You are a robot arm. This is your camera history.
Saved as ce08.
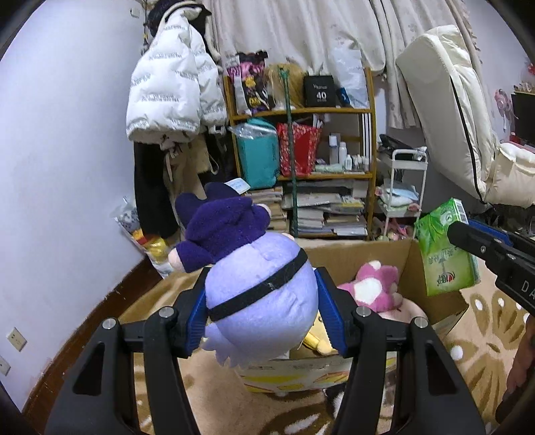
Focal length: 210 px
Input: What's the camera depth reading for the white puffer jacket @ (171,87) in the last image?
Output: 0.567 m.
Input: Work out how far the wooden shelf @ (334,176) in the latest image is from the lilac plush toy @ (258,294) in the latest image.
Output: 0.973 m.
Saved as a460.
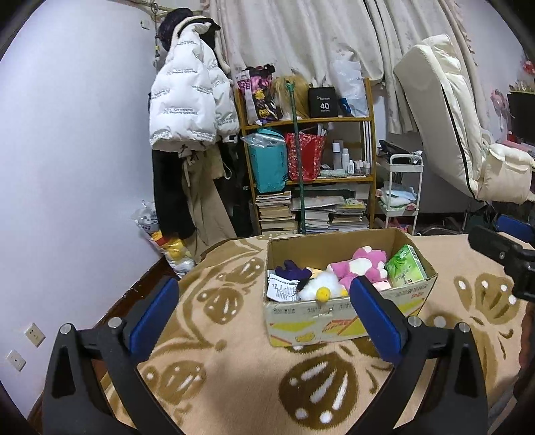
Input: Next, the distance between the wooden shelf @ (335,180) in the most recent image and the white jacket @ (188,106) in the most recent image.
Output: 0.808 m.
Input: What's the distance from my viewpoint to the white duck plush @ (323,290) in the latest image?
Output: 0.206 m.
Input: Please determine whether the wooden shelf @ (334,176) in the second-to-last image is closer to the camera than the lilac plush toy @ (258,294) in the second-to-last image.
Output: No.
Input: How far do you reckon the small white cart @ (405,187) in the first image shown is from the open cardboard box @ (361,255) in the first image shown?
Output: 0.901 m.
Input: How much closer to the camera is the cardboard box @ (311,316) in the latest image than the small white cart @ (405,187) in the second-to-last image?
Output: 0.660 m.
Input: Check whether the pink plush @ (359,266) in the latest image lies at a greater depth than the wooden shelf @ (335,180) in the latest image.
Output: No.
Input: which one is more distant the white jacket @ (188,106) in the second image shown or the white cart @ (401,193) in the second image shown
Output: The white cart.
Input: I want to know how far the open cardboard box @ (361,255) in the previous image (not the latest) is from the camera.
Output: 0.253 m.
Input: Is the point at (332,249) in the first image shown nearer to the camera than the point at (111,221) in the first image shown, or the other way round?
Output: The point at (332,249) in the first image shown.
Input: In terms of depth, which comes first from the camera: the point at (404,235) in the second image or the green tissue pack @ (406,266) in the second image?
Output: The green tissue pack @ (406,266) in the second image.
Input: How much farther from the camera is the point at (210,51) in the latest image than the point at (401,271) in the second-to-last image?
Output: 0.520 m.
